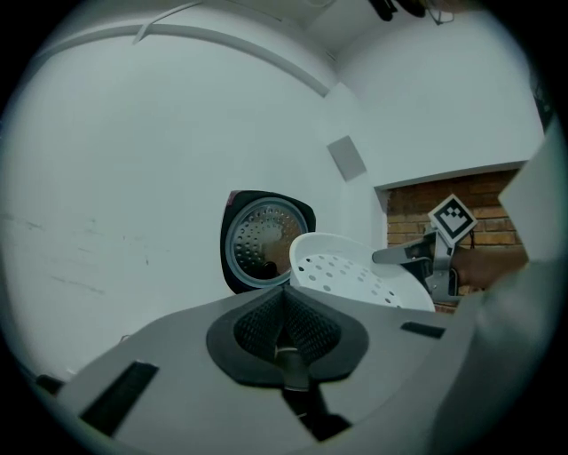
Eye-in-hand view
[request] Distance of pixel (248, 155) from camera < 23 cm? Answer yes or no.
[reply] no
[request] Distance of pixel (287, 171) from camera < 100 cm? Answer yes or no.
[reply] yes
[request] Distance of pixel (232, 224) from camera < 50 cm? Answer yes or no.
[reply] yes
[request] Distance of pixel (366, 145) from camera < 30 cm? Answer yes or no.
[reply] no
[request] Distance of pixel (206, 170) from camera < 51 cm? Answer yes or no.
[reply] yes
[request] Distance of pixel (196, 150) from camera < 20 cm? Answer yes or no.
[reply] no
